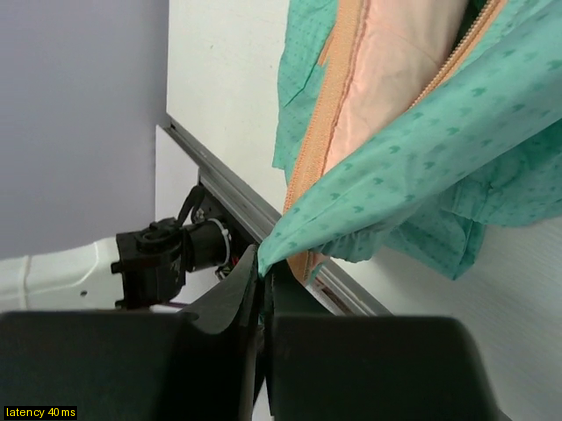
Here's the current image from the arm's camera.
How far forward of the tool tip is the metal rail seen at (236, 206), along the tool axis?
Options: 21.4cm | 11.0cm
21.4cm

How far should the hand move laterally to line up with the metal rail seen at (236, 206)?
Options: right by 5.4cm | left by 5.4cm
left by 5.4cm

